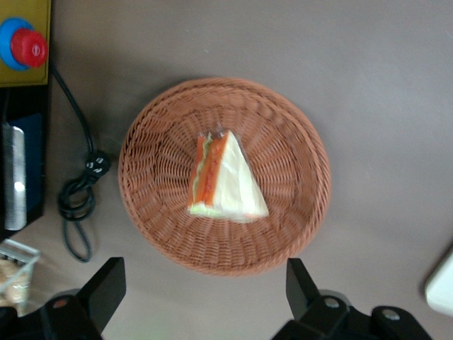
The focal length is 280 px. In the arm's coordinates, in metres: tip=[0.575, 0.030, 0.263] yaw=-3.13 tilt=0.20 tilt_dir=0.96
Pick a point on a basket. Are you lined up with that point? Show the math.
Basket: at (283, 135)
Spot straight below the gripper: (235, 167)
Offset right in the image ≈ 0.062 m
Offset up in the image ≈ 0.028 m
Image right, in the arm's axes = (cos(yaw), sin(yaw)) = (cos(-3.13), sin(-3.13)) = (-1.000, -0.012)
Image up, in the arm's axes = (-sin(yaw), cos(yaw)) = (0.012, -1.000)
Move = offset right × image right + offset up × image up = 0.062 × (-1.000, -0.012) + 0.028 × (0.012, -1.000) = (-0.062, -0.029) m
Target = tip + move = (0.575, 0.030) + (-0.062, -0.029) = (0.513, 0.001) m
Distance to move = √((-0.062)² + (-0.029)²) = 0.068 m
Lined up (within 0.02 m)? 0.068 ≥ 0.02, so no
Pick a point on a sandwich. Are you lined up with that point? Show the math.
Sandwich: at (228, 180)
Spot straight below the gripper: (235, 167)
Offset right in the image ≈ -0.007 m
Offset up in the image ≈ -0.011 m
Image right, in the arm's axes = (cos(yaw), sin(yaw)) = (cos(-3.13), sin(-3.13)) = (-1.000, -0.012)
Image up, in the arm's axes = (-sin(yaw), cos(yaw)) = (0.012, -1.000)
Move = offset right × image right + offset up × image up = -0.007 × (-1.000, -0.012) + (-0.011) × (0.012, -1.000) = (0.007, 0.011) m
Target = tip + move = (0.575, 0.030) + (0.007, 0.011) = (0.582, 0.041) m
Distance to move = √(0.007² + 0.011²) = 0.013 m
Lined up (within 0.02 m)? 0.013 < 0.02, so yes
